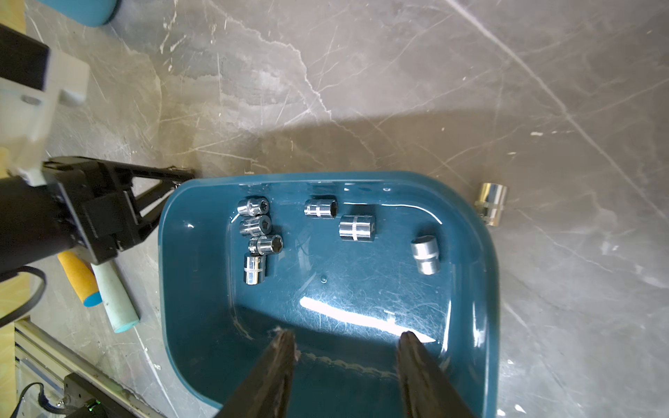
In this image, should the gripper shift left or right to widen the gap between itself and the short socket at x=423, y=246?
a: left b: right
a
Please indicate whether the chrome socket at x=356, y=227 is to the right or left of the gripper jaws in the image.
a: left b: right
b
